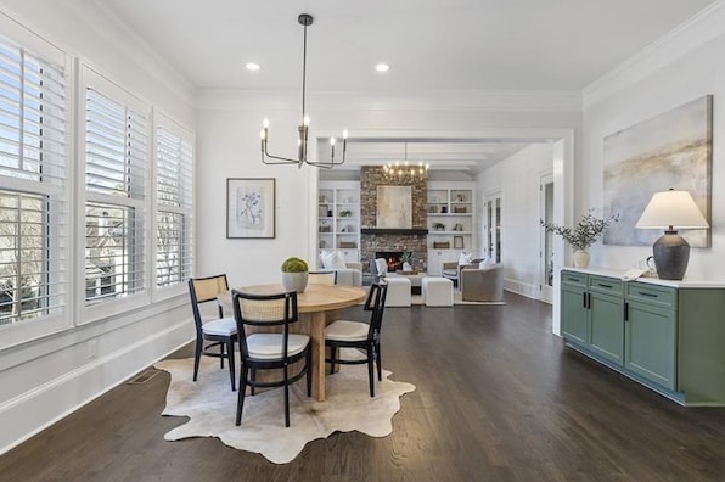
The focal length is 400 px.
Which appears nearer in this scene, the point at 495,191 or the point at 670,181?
the point at 670,181

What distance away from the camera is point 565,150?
4916 millimetres

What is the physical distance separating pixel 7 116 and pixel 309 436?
8.42 ft

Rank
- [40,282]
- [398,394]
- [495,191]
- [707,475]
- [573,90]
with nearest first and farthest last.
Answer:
1. [707,475]
2. [40,282]
3. [398,394]
4. [573,90]
5. [495,191]

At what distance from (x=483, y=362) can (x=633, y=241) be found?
76.2 inches

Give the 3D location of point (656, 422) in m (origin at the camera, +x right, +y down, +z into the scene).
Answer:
(1.96, 1.21, 2.60)

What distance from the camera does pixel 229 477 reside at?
2.01m

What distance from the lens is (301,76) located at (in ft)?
14.5

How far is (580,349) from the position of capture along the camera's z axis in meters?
4.13

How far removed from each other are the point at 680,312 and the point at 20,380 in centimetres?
445

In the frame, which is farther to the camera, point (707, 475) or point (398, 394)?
point (398, 394)

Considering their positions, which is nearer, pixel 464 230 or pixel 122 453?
pixel 122 453

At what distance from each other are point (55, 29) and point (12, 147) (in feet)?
3.11

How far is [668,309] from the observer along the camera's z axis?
2.94 metres

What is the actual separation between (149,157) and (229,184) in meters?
1.23

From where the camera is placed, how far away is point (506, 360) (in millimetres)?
3903

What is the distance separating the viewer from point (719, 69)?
310 cm

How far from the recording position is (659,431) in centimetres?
249

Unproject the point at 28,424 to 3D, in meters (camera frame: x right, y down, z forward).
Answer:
(-2.04, 1.12, 2.44)

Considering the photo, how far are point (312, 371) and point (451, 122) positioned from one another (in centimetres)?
347

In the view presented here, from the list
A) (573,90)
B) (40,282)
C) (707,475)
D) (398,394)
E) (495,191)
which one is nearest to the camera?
(707,475)

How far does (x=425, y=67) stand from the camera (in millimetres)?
4193

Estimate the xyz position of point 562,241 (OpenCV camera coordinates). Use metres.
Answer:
(2.50, 0.01, 4.90)
